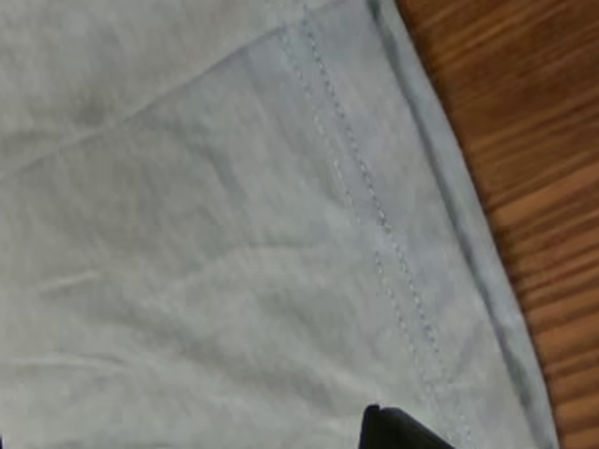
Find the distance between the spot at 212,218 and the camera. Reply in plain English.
It's about 17.4 centimetres away.

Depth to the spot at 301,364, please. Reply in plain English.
I'd say 18.5 centimetres.

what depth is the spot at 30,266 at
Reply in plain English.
Around 19.4 centimetres.

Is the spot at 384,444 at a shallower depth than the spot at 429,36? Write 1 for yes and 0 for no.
1

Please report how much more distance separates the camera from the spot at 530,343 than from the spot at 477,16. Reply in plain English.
The gap is 2.4 centimetres.

